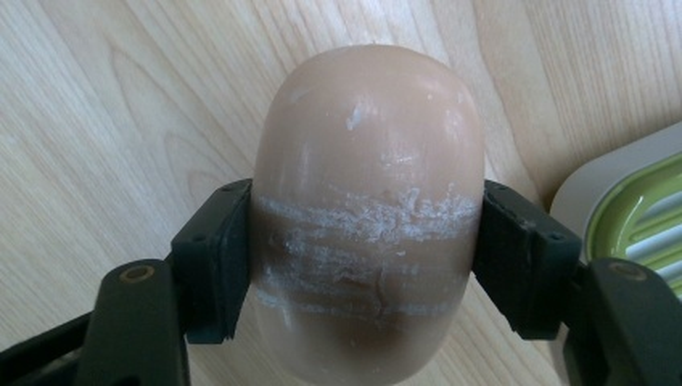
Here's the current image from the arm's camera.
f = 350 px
<question>Could you tell me how far apart point 365,98 and point 143,222 really are? Report lengths in millimeters. Format: JSON</question>
<answer>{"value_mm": 104}</answer>
<question>Need depth of point 365,98 from the camera. Report lengths in millimeters. Format: JSON</question>
<answer>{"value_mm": 65}</answer>
<question>Compute the depth of point 275,370 in camera coordinates. Report lengths in millimeters. Format: JSON</question>
<answer>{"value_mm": 152}</answer>
<question>Point 489,53 is less than 81 mm from camera, true? Format: JSON</question>
<answer>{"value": false}</answer>
